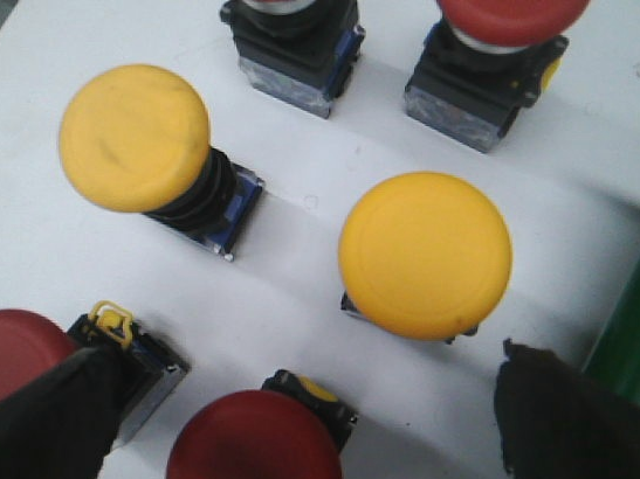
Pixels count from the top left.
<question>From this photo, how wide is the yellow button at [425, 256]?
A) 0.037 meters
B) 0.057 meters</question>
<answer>A</answer>
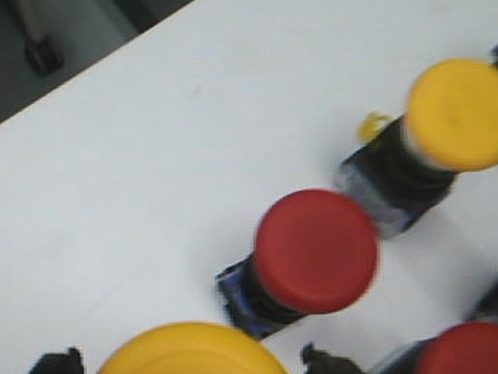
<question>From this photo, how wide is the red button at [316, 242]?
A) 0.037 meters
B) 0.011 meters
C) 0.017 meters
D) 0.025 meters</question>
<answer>A</answer>
